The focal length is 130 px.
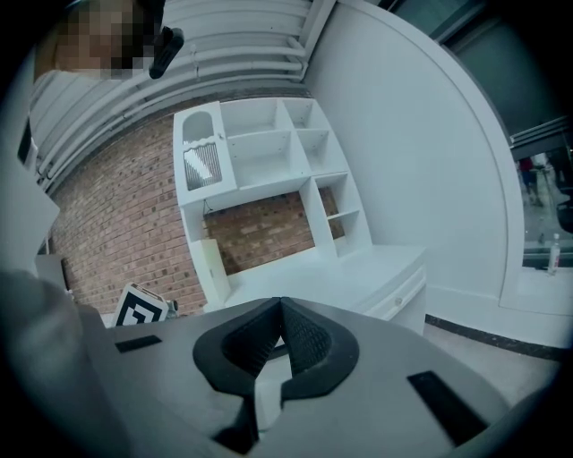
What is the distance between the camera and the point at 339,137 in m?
0.99

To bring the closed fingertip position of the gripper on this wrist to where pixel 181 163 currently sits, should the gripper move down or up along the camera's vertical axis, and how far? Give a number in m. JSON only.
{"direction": "up", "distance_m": 0.384}

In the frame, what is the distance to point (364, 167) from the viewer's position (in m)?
0.89

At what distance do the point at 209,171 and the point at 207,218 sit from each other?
14.33 inches

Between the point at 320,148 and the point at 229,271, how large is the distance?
1.08 meters

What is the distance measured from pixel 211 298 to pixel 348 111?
152.7cm

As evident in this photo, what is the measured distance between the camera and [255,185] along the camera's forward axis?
0.64m

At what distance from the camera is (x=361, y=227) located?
79.2 cm

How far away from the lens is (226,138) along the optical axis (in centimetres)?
61.4

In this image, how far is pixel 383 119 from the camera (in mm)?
614

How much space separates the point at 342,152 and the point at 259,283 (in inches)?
37.54

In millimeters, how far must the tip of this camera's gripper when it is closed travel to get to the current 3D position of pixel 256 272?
761

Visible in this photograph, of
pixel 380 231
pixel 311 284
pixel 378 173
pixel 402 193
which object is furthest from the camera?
pixel 380 231

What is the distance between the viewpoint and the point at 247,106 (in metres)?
0.69

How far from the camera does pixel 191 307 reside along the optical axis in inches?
29.61

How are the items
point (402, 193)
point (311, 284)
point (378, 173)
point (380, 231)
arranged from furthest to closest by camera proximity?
point (380, 231) → point (378, 173) → point (402, 193) → point (311, 284)

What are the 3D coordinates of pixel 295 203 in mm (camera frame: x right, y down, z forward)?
(72, -190, 978)

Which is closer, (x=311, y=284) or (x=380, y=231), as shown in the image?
(x=311, y=284)

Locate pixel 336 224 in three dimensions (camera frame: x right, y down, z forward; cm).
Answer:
(38.7, -3.4, 101.0)

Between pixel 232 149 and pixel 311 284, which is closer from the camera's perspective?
pixel 311 284

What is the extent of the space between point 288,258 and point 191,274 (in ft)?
2.20

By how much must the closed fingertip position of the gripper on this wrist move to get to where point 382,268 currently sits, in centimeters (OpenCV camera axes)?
(37.7, 9.9, 33.8)

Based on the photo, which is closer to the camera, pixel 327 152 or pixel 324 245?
pixel 324 245

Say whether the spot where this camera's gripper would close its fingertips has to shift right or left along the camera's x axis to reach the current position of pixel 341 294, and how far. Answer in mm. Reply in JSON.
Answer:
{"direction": "right", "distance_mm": 183}

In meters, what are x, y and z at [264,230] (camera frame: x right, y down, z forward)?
(-0.147, 0.007, 0.915)

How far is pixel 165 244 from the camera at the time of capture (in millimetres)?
743

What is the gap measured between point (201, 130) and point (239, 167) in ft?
1.07
